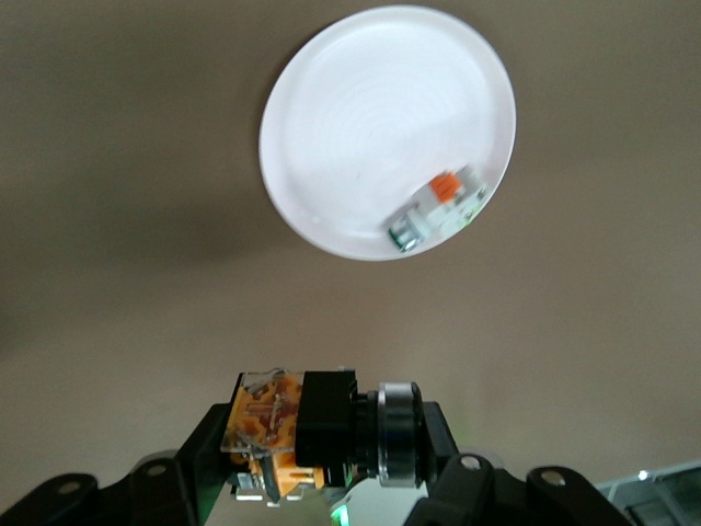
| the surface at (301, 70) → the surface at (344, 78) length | 3 cm |
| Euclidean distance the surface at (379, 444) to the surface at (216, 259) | 26 cm |
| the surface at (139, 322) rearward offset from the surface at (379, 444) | 25 cm |
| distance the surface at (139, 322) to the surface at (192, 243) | 10 cm |
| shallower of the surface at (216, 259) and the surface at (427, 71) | the surface at (427, 71) |
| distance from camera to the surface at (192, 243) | 35 cm |
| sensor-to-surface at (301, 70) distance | 28 cm |
